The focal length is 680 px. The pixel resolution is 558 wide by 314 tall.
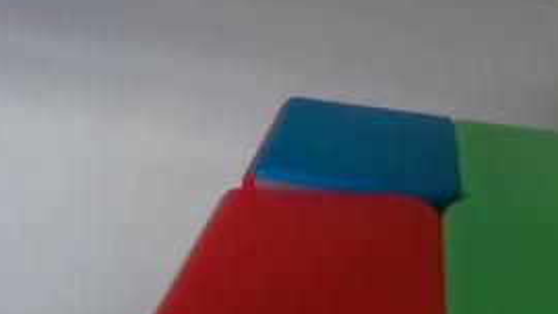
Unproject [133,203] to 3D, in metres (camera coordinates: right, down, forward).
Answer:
(-0.034, 0.011, 0.173)

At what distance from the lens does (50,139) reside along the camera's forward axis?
7.15 inches

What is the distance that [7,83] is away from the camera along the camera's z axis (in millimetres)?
191

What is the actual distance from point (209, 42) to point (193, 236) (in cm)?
6.0

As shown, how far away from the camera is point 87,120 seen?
0.184 meters

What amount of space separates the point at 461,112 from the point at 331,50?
4.2 cm

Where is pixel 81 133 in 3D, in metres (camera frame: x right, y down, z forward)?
(-0.049, -0.007, 0.183)

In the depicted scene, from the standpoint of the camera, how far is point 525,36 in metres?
0.201

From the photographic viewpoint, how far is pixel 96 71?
0.193 m

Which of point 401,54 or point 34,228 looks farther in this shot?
point 401,54

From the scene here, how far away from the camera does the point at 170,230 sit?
168 millimetres

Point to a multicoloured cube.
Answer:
[441,312]

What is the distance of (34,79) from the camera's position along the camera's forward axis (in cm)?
19.1

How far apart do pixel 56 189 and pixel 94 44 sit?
0.150 ft

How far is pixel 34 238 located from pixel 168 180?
32 millimetres

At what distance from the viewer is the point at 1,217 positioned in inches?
6.71
